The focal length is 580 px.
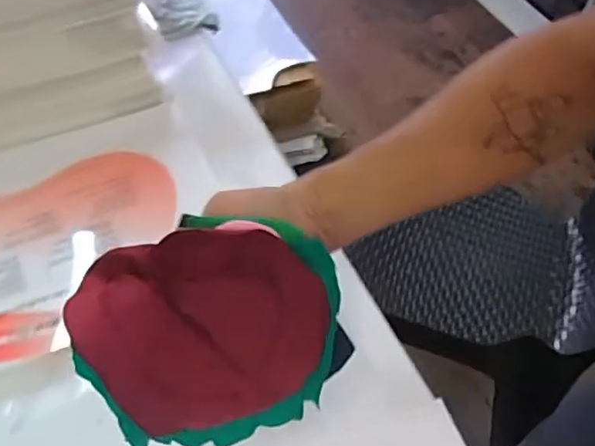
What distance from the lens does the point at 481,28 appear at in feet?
7.143

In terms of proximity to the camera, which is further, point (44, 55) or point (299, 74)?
point (299, 74)

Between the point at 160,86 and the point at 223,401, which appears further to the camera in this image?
the point at 160,86

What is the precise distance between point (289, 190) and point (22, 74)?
36.9 centimetres

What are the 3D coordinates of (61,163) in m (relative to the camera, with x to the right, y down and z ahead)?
(-0.281, -0.070, 0.686)

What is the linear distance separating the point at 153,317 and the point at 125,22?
1.219 feet

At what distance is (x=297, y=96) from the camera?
1473 mm

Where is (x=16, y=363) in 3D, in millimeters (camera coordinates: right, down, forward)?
(-238, 118, 491)

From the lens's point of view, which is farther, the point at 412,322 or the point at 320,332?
the point at 412,322

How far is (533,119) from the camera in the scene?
373 mm

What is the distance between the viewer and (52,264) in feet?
1.818

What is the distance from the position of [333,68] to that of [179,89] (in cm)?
150.5

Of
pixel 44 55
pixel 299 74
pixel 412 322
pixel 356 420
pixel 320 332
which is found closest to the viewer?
pixel 320 332

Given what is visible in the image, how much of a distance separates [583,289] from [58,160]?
0.814m

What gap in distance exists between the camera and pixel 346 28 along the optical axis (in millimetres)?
2154

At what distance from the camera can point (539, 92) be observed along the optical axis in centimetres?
36.4

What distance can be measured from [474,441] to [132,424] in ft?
3.515

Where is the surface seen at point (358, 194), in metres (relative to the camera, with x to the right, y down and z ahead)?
(0.043, -0.021, 0.413)

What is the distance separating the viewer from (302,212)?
42.0 cm

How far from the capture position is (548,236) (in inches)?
41.11

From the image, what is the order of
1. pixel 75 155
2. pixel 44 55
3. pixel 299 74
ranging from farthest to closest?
pixel 299 74
pixel 75 155
pixel 44 55

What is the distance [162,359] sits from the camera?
15.09 inches

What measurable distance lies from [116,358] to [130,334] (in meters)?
0.017
